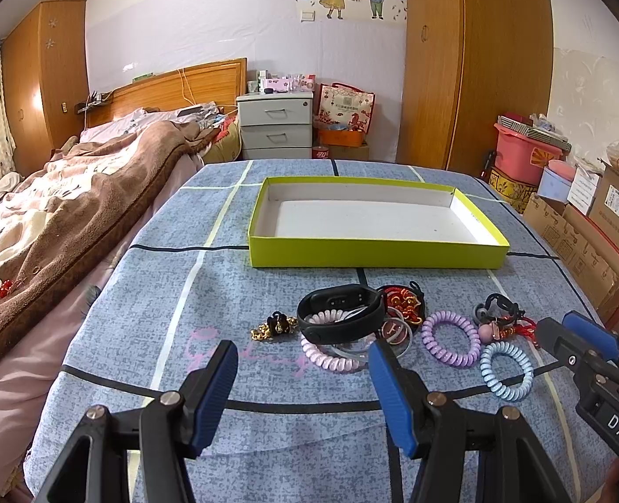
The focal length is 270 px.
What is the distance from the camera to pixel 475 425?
60 millimetres

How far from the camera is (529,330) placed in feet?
0.591

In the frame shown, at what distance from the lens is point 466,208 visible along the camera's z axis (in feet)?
1.079

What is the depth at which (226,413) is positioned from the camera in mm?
136

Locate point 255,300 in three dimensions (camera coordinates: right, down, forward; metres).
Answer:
(-0.044, 0.040, 0.217)

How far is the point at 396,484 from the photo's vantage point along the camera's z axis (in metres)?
0.102

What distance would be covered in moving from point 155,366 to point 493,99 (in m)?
1.370

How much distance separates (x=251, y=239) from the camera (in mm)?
230

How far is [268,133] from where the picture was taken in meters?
1.344

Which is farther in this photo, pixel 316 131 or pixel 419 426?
pixel 316 131

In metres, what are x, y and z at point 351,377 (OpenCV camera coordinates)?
(0.028, 0.081, 0.160)

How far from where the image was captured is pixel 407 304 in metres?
0.201

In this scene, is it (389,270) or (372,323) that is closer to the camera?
(372,323)

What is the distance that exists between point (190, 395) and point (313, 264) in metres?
0.184

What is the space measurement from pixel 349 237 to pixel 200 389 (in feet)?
0.785

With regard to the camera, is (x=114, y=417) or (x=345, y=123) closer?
(x=114, y=417)

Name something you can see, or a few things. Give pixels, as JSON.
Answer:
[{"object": "pink coil band", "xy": [328, 360]}, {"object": "purple coil band", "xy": [451, 338]}, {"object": "brown blanket", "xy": [42, 237]}, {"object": "light blue coil band", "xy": [506, 370]}, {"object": "red charm", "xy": [7, 285]}, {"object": "black wristband", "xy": [341, 313]}]

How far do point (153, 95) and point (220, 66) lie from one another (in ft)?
1.779
